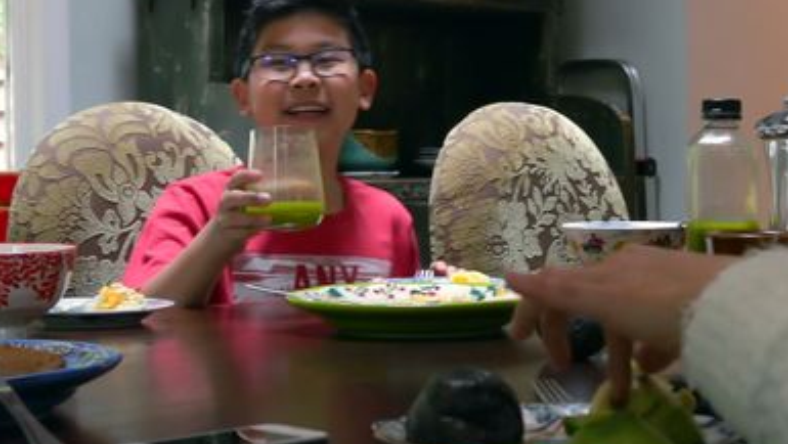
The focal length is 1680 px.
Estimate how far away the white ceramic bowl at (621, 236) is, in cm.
178.8
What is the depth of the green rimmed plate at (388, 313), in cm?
166.2
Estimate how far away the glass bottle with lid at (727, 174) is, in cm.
168.8
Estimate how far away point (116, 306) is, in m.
1.870
